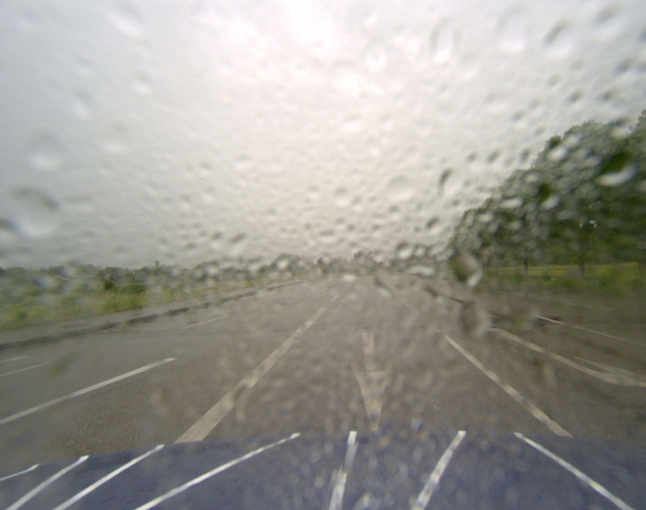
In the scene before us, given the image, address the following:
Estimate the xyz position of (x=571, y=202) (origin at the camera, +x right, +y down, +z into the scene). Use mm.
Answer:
(17893, -3776, 21640)

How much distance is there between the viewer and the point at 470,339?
6863mm

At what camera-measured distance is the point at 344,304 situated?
14717 millimetres

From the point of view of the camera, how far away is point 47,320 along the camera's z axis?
40.2 feet

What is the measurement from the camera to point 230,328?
1022cm

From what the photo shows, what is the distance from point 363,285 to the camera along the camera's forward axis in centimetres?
2937

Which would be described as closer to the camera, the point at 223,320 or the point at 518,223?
the point at 223,320

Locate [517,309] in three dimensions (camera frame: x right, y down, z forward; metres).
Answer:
(7.14, 1.98, 11.02)

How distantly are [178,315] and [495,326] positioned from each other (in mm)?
12899

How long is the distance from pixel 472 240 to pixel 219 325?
4276 centimetres

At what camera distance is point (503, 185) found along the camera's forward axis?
33.5 metres

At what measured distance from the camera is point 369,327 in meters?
8.78

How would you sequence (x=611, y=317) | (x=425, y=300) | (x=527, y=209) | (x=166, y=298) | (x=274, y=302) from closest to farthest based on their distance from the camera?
(x=611, y=317) → (x=425, y=300) → (x=274, y=302) → (x=166, y=298) → (x=527, y=209)

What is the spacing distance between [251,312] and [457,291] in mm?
12735

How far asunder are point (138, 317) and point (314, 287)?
1675cm

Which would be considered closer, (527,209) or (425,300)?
(425,300)

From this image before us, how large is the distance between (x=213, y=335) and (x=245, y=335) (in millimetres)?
987

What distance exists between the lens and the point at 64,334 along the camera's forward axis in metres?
10.5

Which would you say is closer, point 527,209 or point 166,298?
point 166,298

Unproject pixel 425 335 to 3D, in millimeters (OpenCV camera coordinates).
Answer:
(2501, 1944, 7483)

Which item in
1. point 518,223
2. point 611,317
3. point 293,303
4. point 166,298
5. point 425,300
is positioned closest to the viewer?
point 611,317

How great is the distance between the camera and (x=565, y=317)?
8948 millimetres

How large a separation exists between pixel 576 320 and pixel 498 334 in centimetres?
345
